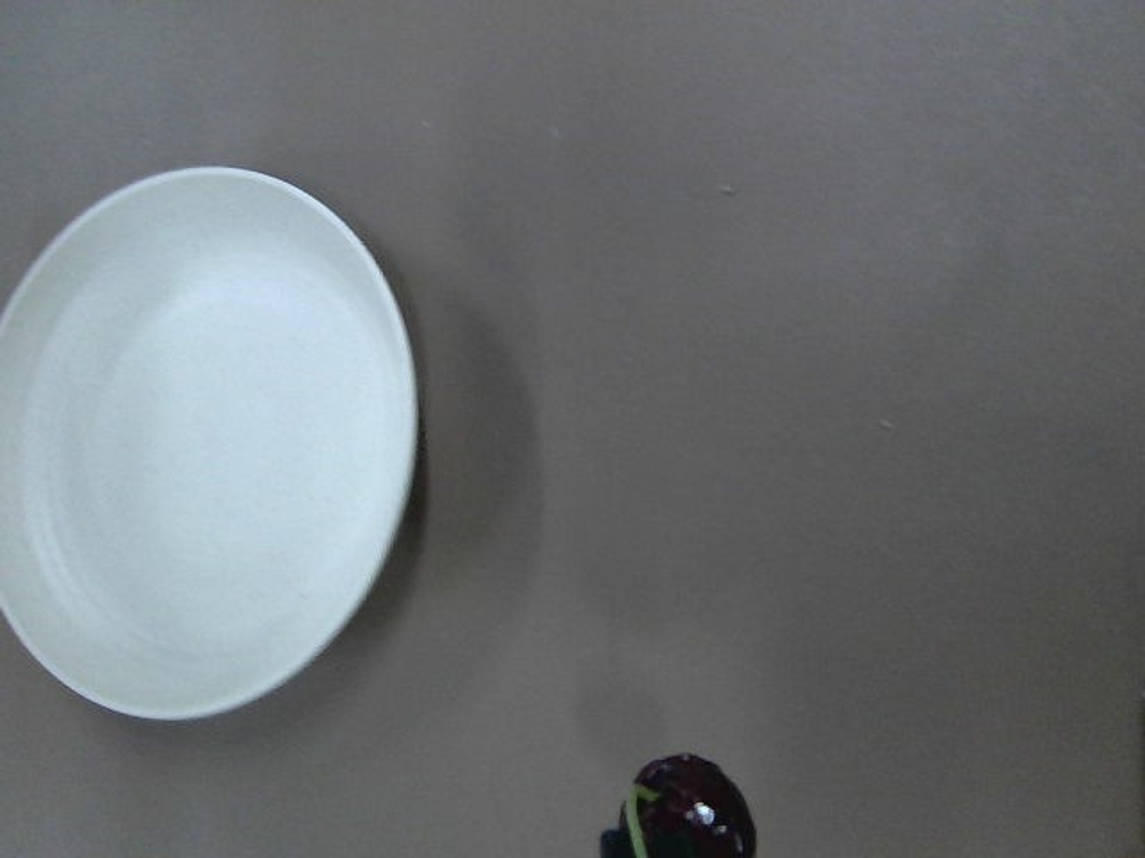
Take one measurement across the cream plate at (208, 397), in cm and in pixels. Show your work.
Physical size ≈ 19.7 cm
Edges: (208, 168), (208, 714)
Apparent size = 714 - 168 = 546 px
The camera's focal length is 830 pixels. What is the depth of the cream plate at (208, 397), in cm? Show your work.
Depth = focal length * physical size / apparent size = 830 * 19.7 / 546 = 29.9 cm
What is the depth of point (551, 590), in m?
0.280
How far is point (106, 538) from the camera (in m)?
0.328
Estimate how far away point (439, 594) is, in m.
0.291
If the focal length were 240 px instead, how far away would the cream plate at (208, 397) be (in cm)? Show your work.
Depth = focal length * physical size / apparent size = 240 * 19.7 / 546 = 8.7 cm
